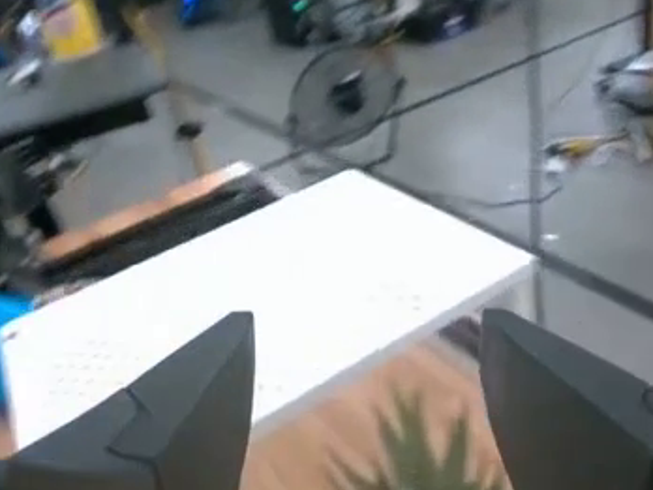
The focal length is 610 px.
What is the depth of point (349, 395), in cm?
50.2
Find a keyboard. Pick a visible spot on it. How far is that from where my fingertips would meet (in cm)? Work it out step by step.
Where the fingertips would meet: at (372, 334), depth ~ 10.9 cm
Keyboard: at (237, 198), depth ~ 85.5 cm
Forward = object depth - fingertip depth = 85.5 - 10.9 = 74.6 cm
Right of the fingertips ~ -11.7 cm
Down from the fingertips ~ -6.5 cm
Distance = sqrt(forward**2 + right**2 + down**2) = sqrt(74.6**2 + (-11.7)**2 + (-6.5)**2) = 75.8 cm
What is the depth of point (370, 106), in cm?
301.3
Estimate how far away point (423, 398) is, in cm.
47.8
